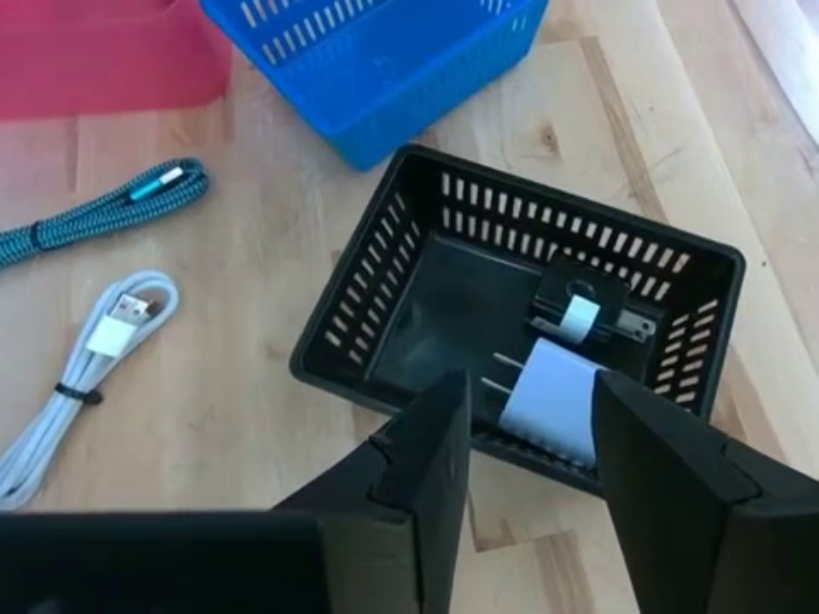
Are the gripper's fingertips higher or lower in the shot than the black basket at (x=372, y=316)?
lower

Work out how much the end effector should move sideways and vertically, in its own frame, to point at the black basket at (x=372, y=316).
left: 6.4 centimetres / down: 3.9 centimetres

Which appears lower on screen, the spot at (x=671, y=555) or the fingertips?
the spot at (x=671, y=555)

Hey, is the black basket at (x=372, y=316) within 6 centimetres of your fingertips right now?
no

